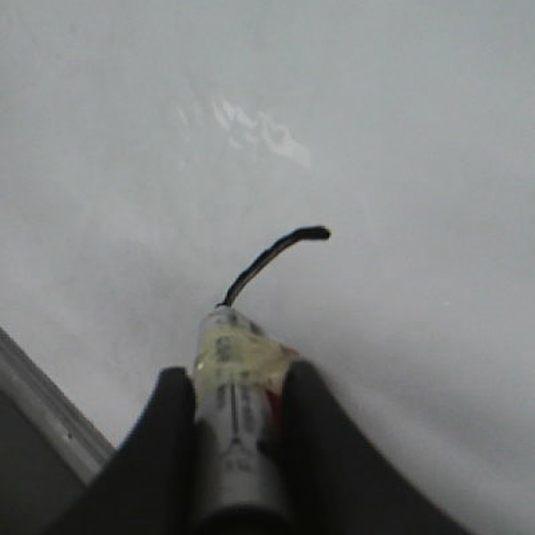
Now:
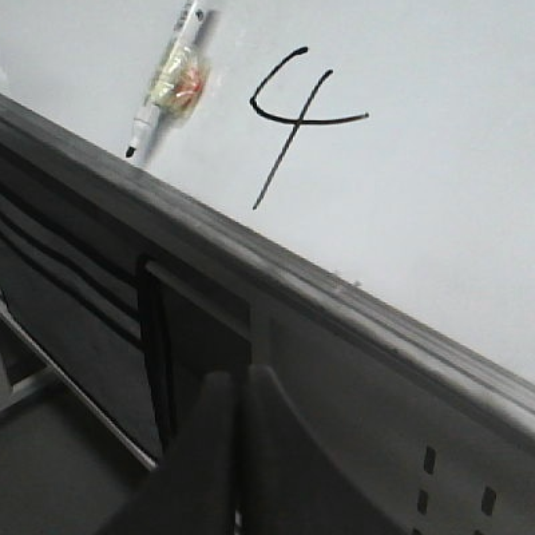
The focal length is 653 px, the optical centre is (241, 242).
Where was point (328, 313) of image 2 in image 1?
out of view
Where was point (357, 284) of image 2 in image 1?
out of view
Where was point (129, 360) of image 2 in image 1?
hidden
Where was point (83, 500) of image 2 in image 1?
hidden
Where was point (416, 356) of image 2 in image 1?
out of view
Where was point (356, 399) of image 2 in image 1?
out of view
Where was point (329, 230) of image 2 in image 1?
out of view
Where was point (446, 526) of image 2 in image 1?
out of view
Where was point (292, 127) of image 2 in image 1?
hidden
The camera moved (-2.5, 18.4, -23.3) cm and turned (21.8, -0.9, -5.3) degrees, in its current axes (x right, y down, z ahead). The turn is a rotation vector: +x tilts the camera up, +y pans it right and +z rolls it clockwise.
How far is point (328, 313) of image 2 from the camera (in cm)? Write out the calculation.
Same point in image 1: out of view, so can't triangulate
Estimated depth ≈ 33.5 cm
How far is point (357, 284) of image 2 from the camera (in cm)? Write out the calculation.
Same point in image 1: out of view, so can't triangulate
Estimated depth ≈ 33.3 cm
